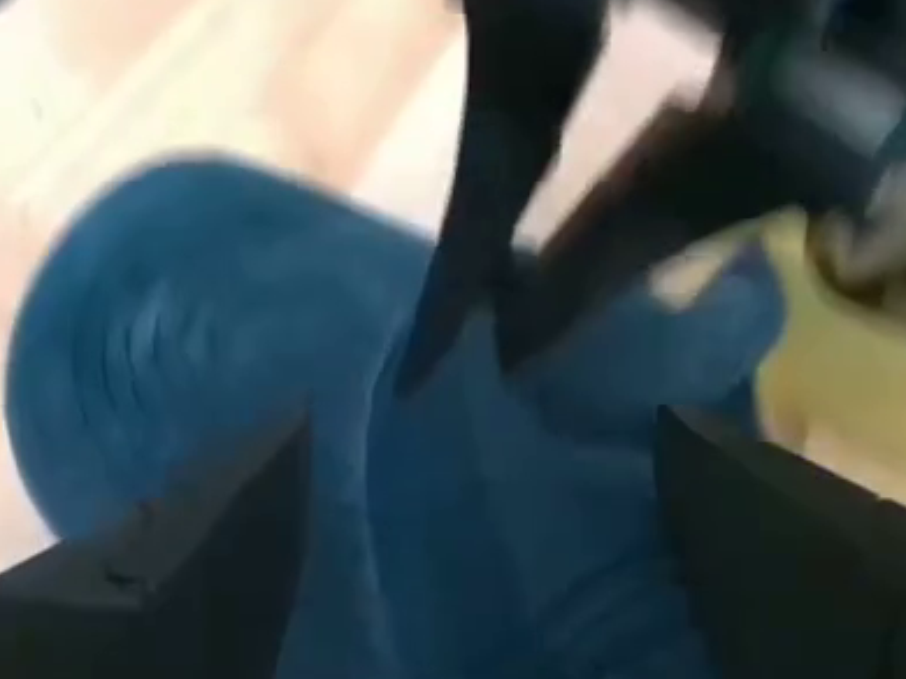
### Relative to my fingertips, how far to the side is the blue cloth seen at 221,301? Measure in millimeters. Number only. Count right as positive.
-50

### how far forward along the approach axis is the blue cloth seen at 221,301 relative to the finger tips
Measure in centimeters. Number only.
4.1

